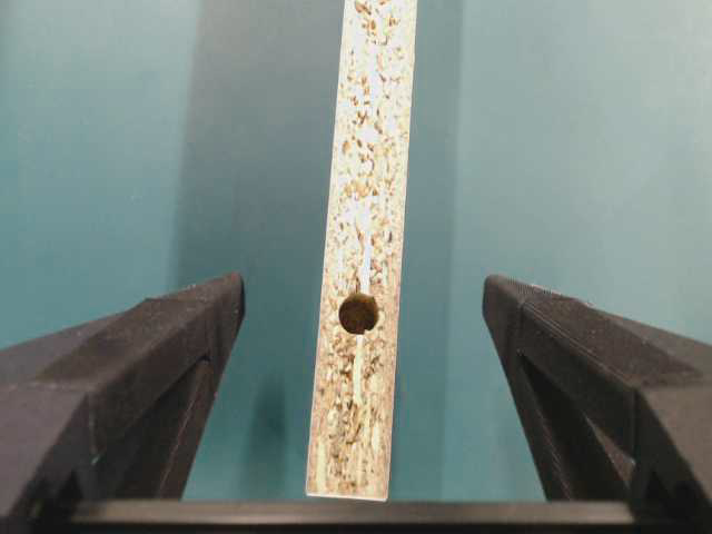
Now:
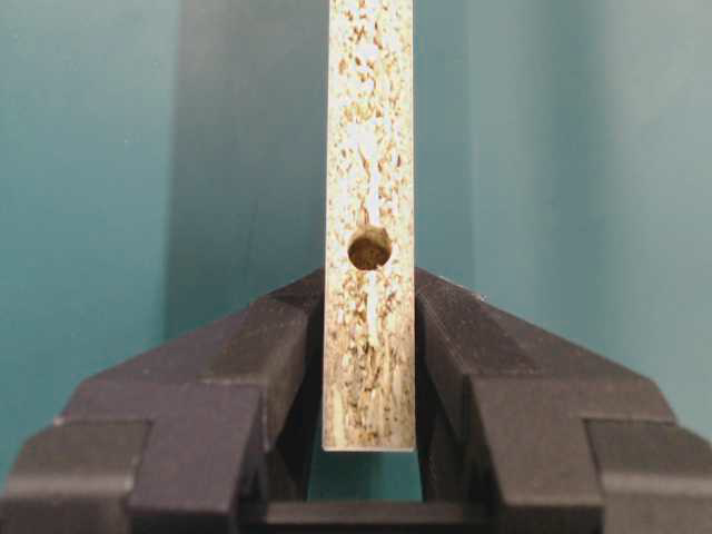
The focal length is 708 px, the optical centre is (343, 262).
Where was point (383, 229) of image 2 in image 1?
[372, 298]
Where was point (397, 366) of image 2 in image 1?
[377, 423]
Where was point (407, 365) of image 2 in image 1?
[386, 423]
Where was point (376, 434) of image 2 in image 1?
[354, 483]
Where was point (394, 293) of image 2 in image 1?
[378, 356]
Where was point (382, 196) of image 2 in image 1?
[373, 267]
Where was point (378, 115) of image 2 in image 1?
[375, 193]
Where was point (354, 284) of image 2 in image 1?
[343, 346]
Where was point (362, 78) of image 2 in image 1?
[362, 159]
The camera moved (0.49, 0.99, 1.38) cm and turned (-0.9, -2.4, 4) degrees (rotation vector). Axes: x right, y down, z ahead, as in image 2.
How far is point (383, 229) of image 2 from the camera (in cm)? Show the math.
Match in image 1: (372, 298)
Lens distortion: small
Without the rotation = (372, 298) rotated by (0.9, 2.4, -4) degrees = (404, 284)
Shift in y = 284 − 229 = 55 px
Pixels from centre = 284 − 262 = 22 px
Depth = (focal length × move down − pixels from centre × move ahead) ÷ shift = (708 × 0.99 − 22 × 1.38) ÷ 55 = (700.92 − 30.36) ÷ 55 = 670.56 ÷ 55 = 12.2 cm
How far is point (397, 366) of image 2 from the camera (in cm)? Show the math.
Match in image 1: (377, 423)
Lens distortion: small
Without the rotation = (377, 423) rotated by (0.9, 2.4, -4) degrees = (417, 408)
Shift in y = 408 − 366 = 42 px
Pixels from centre = 408 − 262 = 146 px
Depth = (focal length × move down − pixels from centre × move ahead) ÷ shift = (708 × 0.99 − 146 × 1.38) ÷ 42 = (700.92 − 201.48) ÷ 42 = 499.44 ÷ 42 = 11.9 cm
